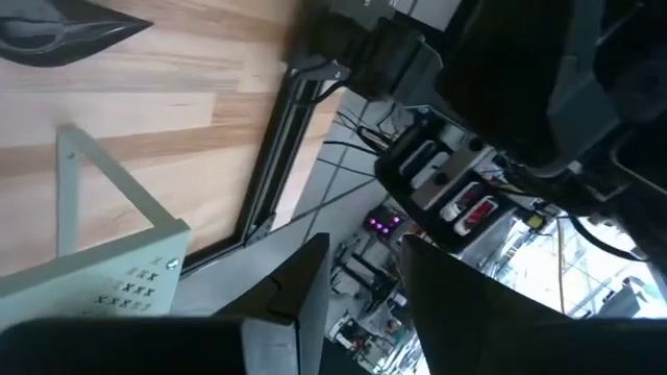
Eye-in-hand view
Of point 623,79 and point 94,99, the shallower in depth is point 623,79.
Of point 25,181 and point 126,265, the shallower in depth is point 126,265.
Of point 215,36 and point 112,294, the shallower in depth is point 112,294.
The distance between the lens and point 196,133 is 0.396m.
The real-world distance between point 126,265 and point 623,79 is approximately 0.263m.
